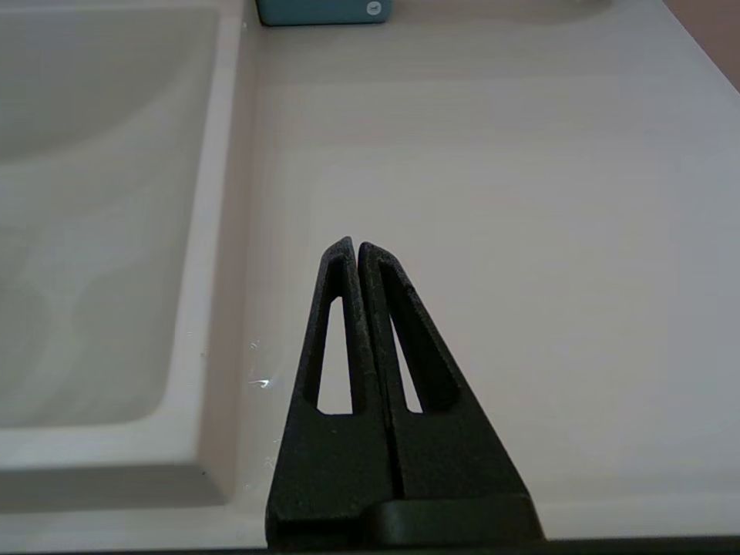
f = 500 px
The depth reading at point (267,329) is 275 mm.
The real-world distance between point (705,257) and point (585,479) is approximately 169 mm.
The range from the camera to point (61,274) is 330 mm.
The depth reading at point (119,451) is 174 mm.
